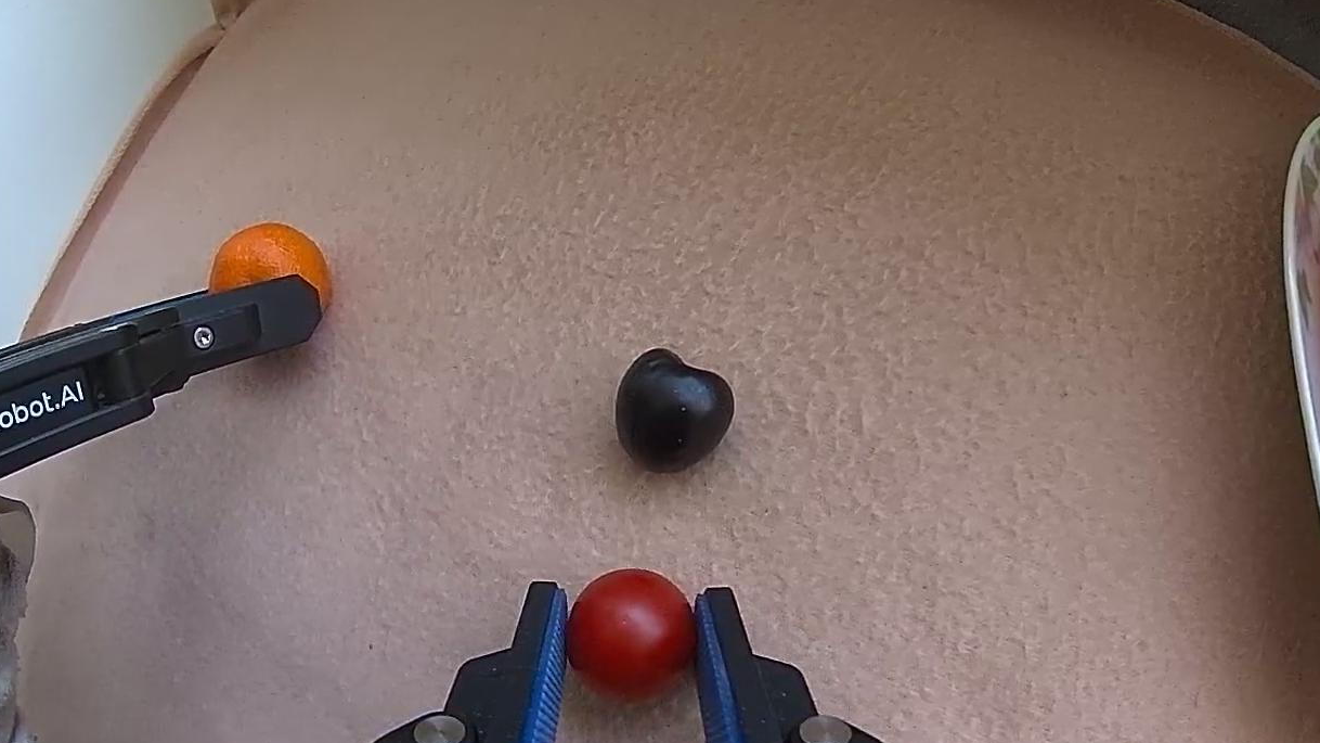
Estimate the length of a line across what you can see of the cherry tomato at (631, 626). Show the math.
Actual size: about 2.4 cm
Edge pixels: (631, 568), (631, 701)
Size in pixels = 701 - 568 = 133 px
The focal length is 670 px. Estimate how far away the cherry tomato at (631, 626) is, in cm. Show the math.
Distance = focal length * actual size / size in pixels = 670 * 2.4 / 133 = 12.1 cm
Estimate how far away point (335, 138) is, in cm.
20.3
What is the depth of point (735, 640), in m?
0.101
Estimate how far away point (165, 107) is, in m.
0.259
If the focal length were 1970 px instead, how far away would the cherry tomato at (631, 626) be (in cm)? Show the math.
Distance = focal length * actual size / size in pixels = 1970 * 2.4 / 133 = 35.5 cm
